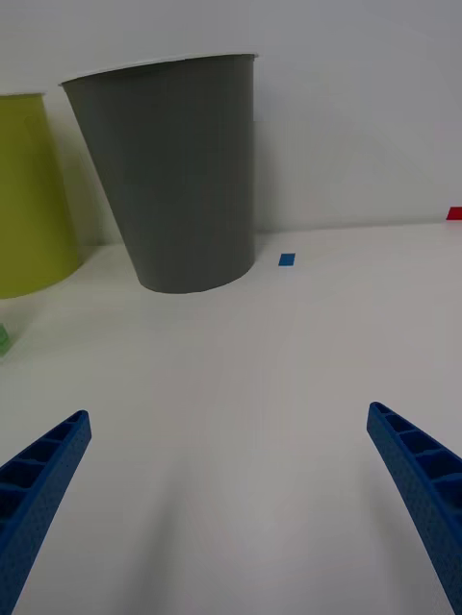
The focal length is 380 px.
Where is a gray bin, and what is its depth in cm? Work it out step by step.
Location: (178, 183)
Endpoints: (157, 63), (186, 293)
Size in the image = √((186 - 157)² + (293 - 63)²) = 232 px
True size ≈ 22.9 cm
Depth = focal length × true size / size in the image = 380 × 22.9 / 232 = 37.5 cm
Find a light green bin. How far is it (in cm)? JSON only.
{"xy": [30, 197], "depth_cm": 45.9}
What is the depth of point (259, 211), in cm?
57.4
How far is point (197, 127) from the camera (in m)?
0.348
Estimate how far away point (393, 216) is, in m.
0.546
